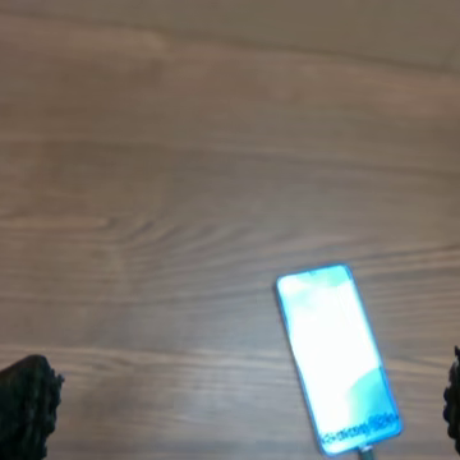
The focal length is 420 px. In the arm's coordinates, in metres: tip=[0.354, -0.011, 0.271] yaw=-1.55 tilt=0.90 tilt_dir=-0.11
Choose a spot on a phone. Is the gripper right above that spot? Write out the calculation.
Phone: at (339, 363)
Spot straight below the gripper: (196, 409)
Offset right in the picture ≈ 0.124 m
Offset up in the picture ≈ 0.039 m
Picture right, in the arm's axes = (cos(yaw), sin(yaw)) = (cos(-1.55), sin(-1.55)) = (0.021, -1.000)
Picture up, in the arm's axes = (-sin(yaw), cos(yaw)) = (1.000, 0.021)
Move = offset right * picture right + offset up * picture up = 0.124 * (0.021, -1.000) + 0.039 * (1.000, 0.021) = (0.042, -0.123) m
New position = tip + move = (0.354, -0.011) + (0.042, -0.123) = (0.396, -0.134) m
Distance to move = sqrt(0.042^2 + (-0.123)^2) = 0.130 m
Lined up (within 0.02 m)? 0.130 >= 0.02, so no
